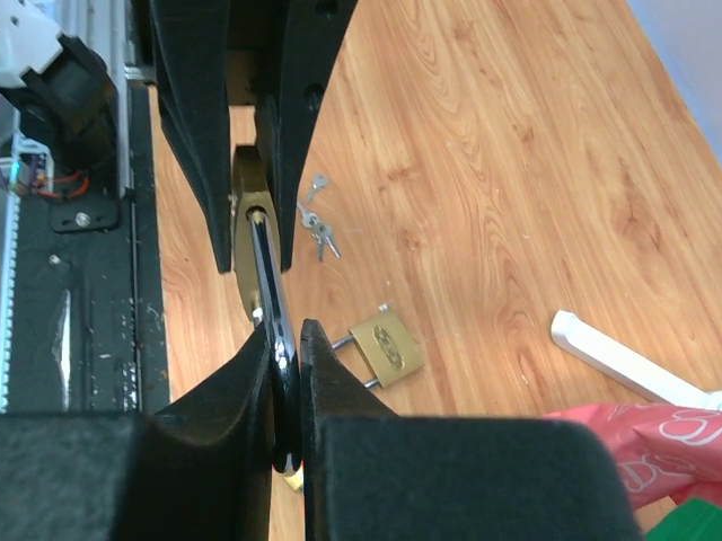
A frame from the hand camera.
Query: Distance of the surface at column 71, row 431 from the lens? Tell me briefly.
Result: Somewhere near 3.2 centimetres.
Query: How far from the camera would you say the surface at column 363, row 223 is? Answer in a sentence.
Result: That's 55.1 centimetres.
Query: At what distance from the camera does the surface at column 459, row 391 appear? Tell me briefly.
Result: Maybe 49.6 centimetres.
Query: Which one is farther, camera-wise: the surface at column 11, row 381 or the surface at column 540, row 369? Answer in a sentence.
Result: I think the surface at column 540, row 369.
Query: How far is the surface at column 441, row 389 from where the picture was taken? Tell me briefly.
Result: Close to 49.4 centimetres.
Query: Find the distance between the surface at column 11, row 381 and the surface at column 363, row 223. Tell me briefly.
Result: Roughly 38.7 centimetres.
